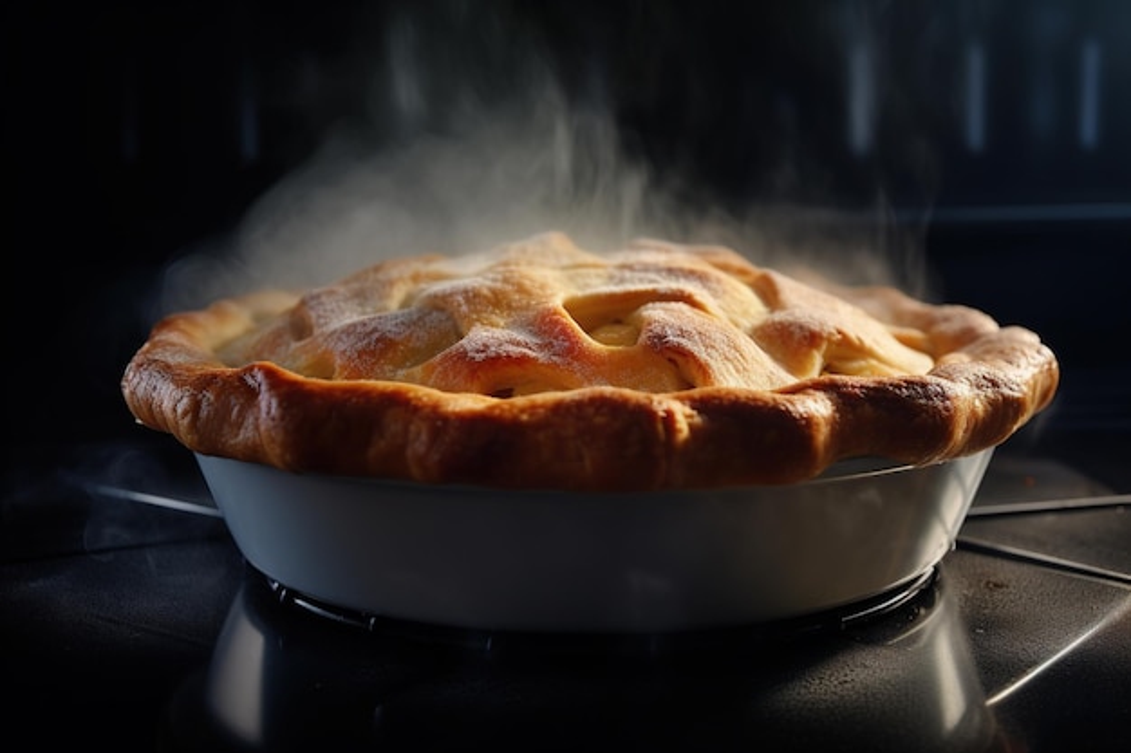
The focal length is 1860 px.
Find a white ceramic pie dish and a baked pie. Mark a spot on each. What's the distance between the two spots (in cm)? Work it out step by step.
White ceramic pie dish: pixel (598, 548), depth ~ 49.2 cm
Baked pie: pixel (584, 371), depth ~ 53.6 cm
Gap across the image ~ 4.7 cm
Depth gap = 53.6 - 49.2 = 4.4 cm
Distance = sqrt(gap across the image**2 + depth gap**2) = sqrt(4.7**2 + 4.4**2) = 6.4 cm
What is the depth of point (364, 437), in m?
0.493
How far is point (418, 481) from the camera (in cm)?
48.8
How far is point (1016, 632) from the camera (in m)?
0.539
